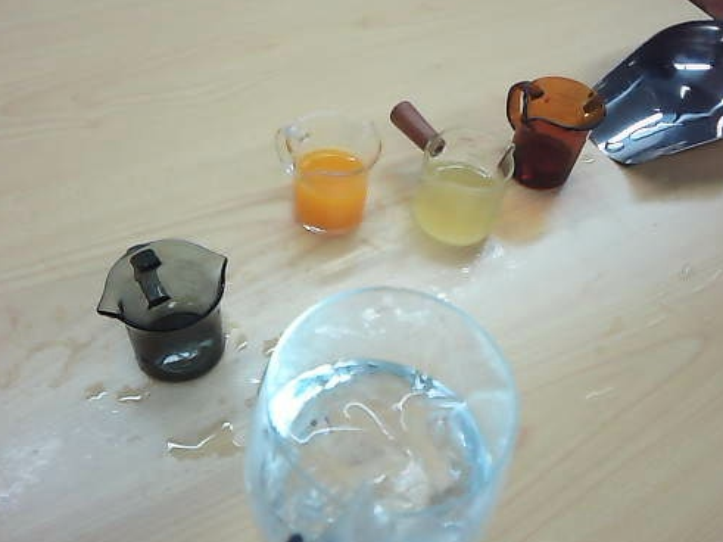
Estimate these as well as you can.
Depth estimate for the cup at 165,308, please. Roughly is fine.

I'd estimate 352 mm.

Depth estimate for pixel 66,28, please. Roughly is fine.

I'd estimate 565 mm.

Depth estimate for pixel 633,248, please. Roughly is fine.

I'd estimate 481 mm.

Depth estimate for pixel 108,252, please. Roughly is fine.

I'd estimate 430 mm.

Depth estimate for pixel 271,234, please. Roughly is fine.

I'd estimate 453 mm.

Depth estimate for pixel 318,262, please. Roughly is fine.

I'd estimate 442 mm.

